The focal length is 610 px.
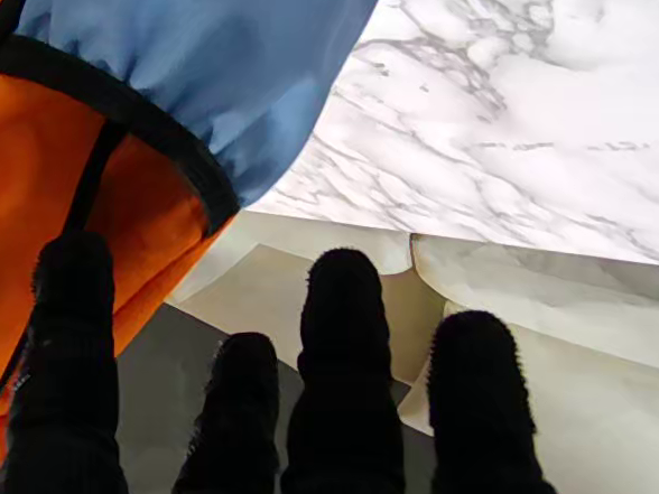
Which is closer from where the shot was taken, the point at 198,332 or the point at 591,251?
the point at 591,251

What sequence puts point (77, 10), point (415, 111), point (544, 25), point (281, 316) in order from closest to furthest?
1. point (77, 10)
2. point (544, 25)
3. point (415, 111)
4. point (281, 316)

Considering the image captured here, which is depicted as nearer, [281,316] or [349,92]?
[349,92]

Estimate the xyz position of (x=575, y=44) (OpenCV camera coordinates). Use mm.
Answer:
(91, -78, 258)

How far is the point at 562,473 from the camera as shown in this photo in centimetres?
61.2

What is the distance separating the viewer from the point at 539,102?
30.2 cm

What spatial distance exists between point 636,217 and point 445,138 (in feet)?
0.362

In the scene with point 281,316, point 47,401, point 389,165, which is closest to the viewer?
point 47,401

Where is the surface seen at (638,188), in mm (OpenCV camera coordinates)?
(150, -30, 345)

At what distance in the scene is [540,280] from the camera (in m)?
0.678

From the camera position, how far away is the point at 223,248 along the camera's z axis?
943 mm

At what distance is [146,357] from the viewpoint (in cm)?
87.4

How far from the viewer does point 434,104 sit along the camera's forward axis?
33.5 cm

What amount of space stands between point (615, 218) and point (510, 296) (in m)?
0.312

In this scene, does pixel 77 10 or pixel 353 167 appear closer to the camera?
pixel 77 10

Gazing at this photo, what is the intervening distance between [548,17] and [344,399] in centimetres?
18.5

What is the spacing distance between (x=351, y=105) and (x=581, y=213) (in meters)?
0.147

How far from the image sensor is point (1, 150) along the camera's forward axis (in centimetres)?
14.1

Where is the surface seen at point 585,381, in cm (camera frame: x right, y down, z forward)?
(22.9, 12.4, 63.4)

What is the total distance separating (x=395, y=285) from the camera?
78.5 cm

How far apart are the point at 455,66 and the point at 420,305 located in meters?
0.486

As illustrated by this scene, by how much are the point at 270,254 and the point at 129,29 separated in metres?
0.767

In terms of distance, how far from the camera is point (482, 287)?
706mm
